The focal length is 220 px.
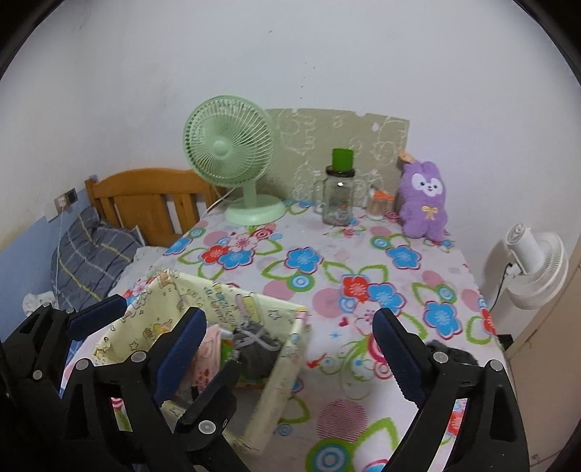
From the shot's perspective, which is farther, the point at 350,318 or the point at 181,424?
the point at 350,318

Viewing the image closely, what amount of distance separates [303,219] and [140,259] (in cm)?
53.5

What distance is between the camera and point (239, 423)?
18.9cm

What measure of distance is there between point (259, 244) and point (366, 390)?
36.0cm

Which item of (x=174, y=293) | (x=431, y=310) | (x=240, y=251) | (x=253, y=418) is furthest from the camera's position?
(x=240, y=251)

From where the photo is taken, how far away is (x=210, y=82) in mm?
519

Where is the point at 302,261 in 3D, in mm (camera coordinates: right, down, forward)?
(27, 26, 436)

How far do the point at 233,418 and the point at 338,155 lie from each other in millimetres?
515

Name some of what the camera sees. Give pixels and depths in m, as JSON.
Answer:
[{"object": "yellow cartoon-print fabric bin", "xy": [174, 291], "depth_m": 0.274}, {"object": "purple plush bunny", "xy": [425, 200], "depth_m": 0.466}]

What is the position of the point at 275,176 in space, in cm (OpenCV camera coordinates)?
(-4.1, -22.2, 66.4)

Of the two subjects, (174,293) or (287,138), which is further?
(287,138)

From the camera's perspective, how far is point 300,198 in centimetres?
68.6

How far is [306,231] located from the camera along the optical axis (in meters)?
0.531

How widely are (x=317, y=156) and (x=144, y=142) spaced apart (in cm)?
68.1

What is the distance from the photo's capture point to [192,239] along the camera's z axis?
0.515 meters

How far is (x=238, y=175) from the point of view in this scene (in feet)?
1.509

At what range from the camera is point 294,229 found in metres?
0.539

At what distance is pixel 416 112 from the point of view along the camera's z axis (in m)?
0.447
